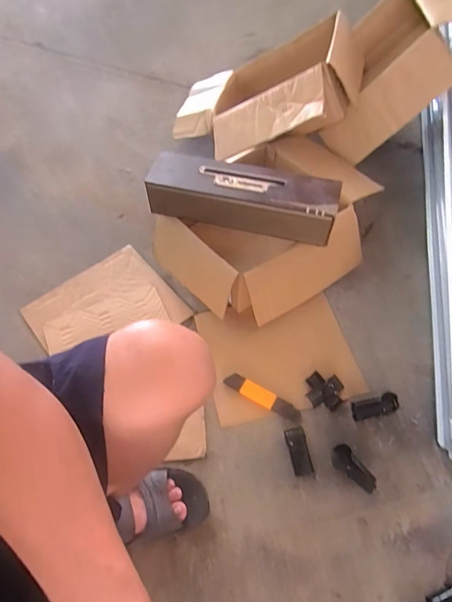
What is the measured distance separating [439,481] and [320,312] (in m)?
0.378

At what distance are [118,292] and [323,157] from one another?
60.6 centimetres

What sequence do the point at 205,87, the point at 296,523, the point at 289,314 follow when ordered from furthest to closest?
the point at 205,87 > the point at 289,314 > the point at 296,523

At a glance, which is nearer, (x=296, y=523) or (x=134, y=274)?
(x=296, y=523)

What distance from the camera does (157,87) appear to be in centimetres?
133.5

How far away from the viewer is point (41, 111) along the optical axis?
1.286 metres

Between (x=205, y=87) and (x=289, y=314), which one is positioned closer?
(x=289, y=314)

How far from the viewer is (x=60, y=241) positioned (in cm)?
100.0

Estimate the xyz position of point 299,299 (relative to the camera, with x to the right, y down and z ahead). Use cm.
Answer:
(15.5, -0.2, 83.4)

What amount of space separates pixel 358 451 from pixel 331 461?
55mm

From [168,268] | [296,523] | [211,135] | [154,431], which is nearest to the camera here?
[154,431]

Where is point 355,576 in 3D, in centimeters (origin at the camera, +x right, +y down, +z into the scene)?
(20.1, 42.8, 59.5)

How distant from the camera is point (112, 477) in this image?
34.8 cm

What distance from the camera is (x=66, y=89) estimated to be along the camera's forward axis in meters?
1.338

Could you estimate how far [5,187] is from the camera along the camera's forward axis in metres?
1.112

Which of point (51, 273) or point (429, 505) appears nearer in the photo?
point (429, 505)

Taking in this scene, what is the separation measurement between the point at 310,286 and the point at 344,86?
20.08 inches

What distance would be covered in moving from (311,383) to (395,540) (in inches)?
11.26

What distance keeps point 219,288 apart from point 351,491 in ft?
1.448

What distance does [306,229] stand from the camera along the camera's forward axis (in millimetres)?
768

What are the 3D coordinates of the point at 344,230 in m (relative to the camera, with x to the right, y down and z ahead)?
(0.257, -0.152, 0.867)

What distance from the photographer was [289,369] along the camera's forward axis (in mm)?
777

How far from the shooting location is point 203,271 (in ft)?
2.706
